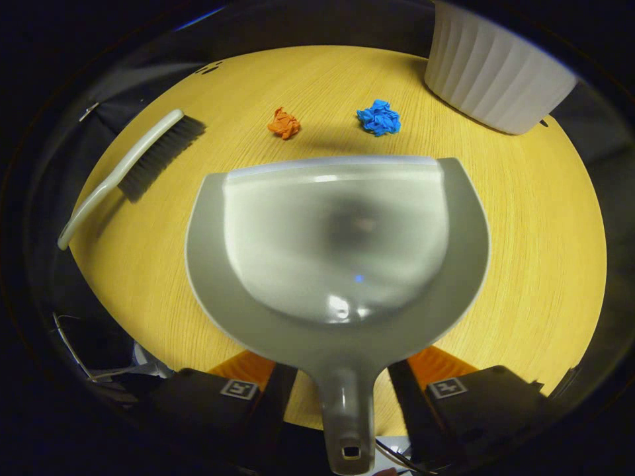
[request] what is distance between the surface at (x=354, y=395) and the dustpan seen at (x=340, y=244)
Use millimetres. Use a full sentence.
[reply] The distance from the surface at (x=354, y=395) to the dustpan seen at (x=340, y=244) is 114 mm.
[request] Which one is farther, camera-wise: the dustpan seen at (x=340, y=244) or the surface at (x=251, y=384)? Use a full sentence.
[reply] From the camera's viewpoint, the farther of the dustpan seen at (x=340, y=244) and the surface at (x=251, y=384) is the dustpan seen at (x=340, y=244).
[request] What's the camera depth reading for the surface at (x=331, y=298), in millimetres? Use a full sentence.
[reply] The surface at (x=331, y=298) has a depth from the camera of 146 mm.
[request] What's the range from the camera to the surface at (x=473, y=201), in millimetres? Use a full sentence.
[reply] Measured from the camera, the surface at (x=473, y=201) is 126 mm away.
[request] If I'm looking through this camera, how far away is the surface at (x=354, y=395), in millimetres? Use a full sentence.
[reply] The surface at (x=354, y=395) has a depth from the camera of 79 mm.
[request] How much distance separates the camera from the surface at (x=428, y=383), in millimetres? Use a full sentence.
[reply] From where the picture was taken, the surface at (x=428, y=383) is about 63 mm away.
[request] What's the depth of the surface at (x=424, y=188) in this frame, in millimetres? Use a full sentence.
[reply] The camera's distance to the surface at (x=424, y=188) comes out to 152 mm.
